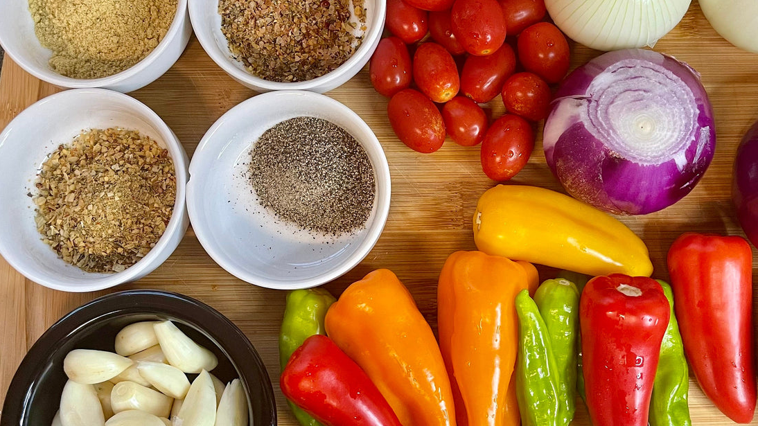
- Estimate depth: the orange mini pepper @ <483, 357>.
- 36.6 cm
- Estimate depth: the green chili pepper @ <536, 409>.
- 36.4 cm
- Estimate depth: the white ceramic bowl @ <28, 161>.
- 38.6 cm
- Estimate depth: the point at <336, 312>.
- 37.0 cm
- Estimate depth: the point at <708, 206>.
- 40.8 cm
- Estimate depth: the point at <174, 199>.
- 38.2 cm
